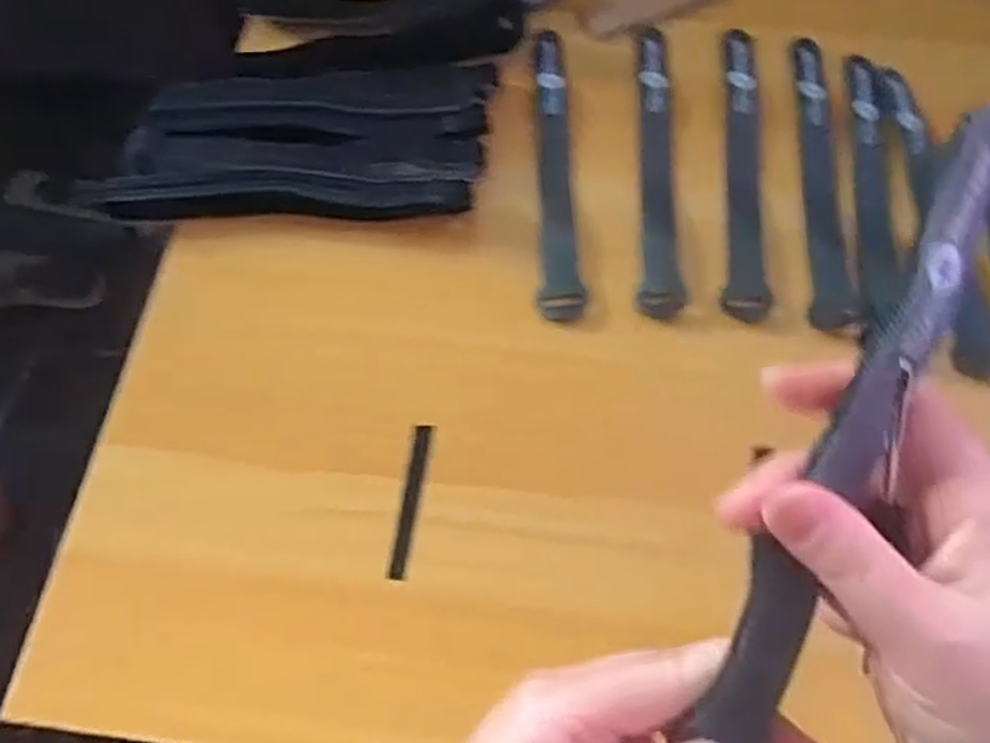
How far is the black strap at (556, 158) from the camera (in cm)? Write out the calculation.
Edges: (556, 32), (560, 324)
True size ≈ 16.4 cm
Size in pixels = √((560 - 556)² + (324 - 32)²) = 292 px
Focal length ≈ 860 px
Distance from the camera = focal length × true size / size in pixels = 860 × 16.4 / 292 = 48.3 cm
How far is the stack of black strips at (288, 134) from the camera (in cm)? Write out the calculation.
Edges: (80, 189), (484, 167)
True size ≈ 22.5 cm
Size in pixels = √((484 - 80)² + (189 - 167)²) = 405 px
Distance from the camera = focal length × true size / size in pixels = 860 × 22.5 / 405 = 47.8 cm
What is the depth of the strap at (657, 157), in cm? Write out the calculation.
Edges: (661, 30), (661, 322)
True size ≈ 16.3 cm
Size in pixels = 322 - 30 = 292 px
Distance from the camera = focal length × true size / size in pixels = 860 × 16.3 / 292 = 48.0 cm
